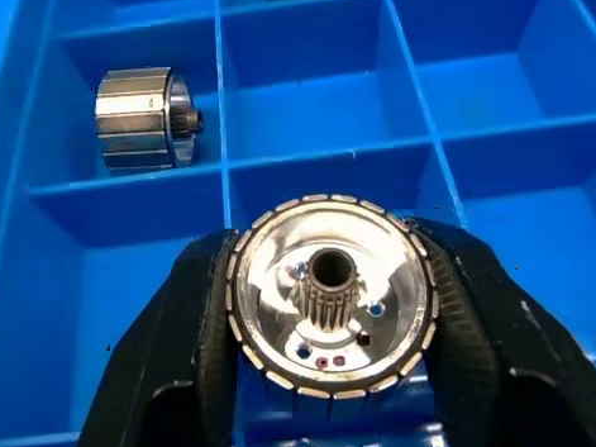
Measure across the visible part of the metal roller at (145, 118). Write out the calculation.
Physical size: about 2.9 cm
Opposite edges: (96, 124), (200, 113)
Size in pixels = sqrt((200 - 96)^2 + (124 - 113)^2) = 105 px
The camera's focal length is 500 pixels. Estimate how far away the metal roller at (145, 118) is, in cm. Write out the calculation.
Depth = focal length * physical size / size in pixels = 500 * 2.9 / 105 = 13.8 cm
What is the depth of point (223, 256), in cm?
9.4
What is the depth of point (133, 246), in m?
0.14
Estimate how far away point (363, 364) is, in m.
0.08
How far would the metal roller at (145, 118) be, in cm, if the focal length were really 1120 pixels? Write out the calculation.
Depth = focal length * physical size / size in pixels = 1120 * 2.9 / 105 = 30.9 cm
